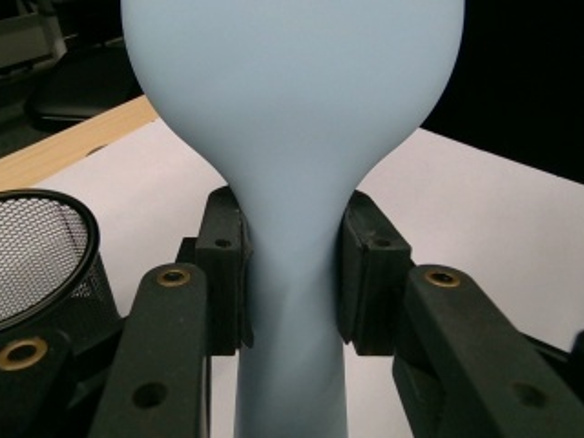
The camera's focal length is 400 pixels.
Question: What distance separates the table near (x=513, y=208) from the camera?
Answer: Its depth is about 377 mm.

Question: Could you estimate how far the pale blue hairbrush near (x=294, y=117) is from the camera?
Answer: Maybe 75 mm.

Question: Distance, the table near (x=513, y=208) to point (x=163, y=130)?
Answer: Approximately 355 mm.

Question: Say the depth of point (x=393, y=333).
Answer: 87 mm from the camera.

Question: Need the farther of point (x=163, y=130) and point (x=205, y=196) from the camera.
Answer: Point (x=163, y=130) is more distant.

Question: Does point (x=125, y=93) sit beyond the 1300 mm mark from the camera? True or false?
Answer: False

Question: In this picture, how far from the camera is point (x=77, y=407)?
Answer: It's about 58 mm away.

